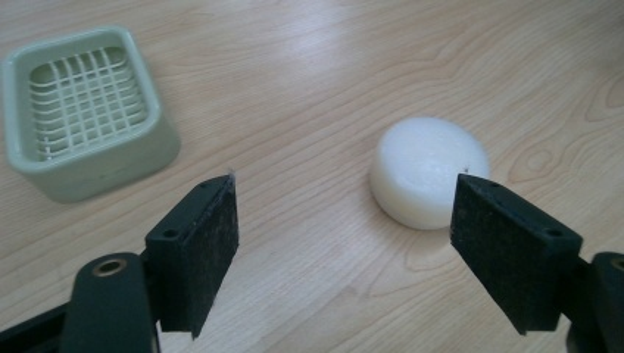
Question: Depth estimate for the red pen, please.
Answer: I'd need a view that shows the red pen, and this one doesn't.

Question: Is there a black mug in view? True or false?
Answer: false

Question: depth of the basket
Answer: Its depth is about 21 cm.

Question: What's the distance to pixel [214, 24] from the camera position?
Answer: 30 cm from the camera.

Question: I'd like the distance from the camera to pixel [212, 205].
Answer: Close to 8 cm.

